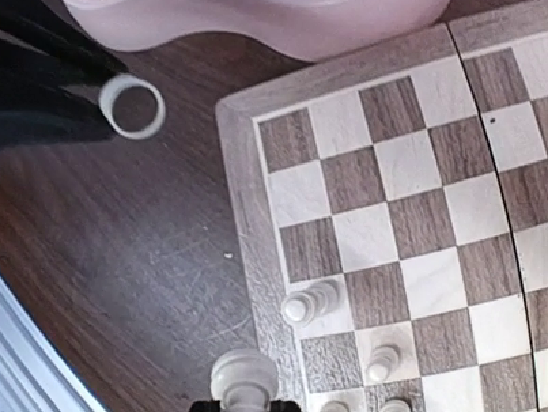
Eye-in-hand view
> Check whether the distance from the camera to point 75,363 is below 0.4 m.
yes
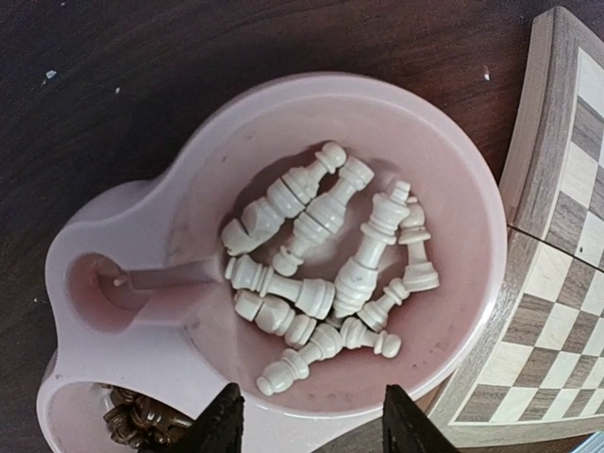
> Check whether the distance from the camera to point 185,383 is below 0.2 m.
yes
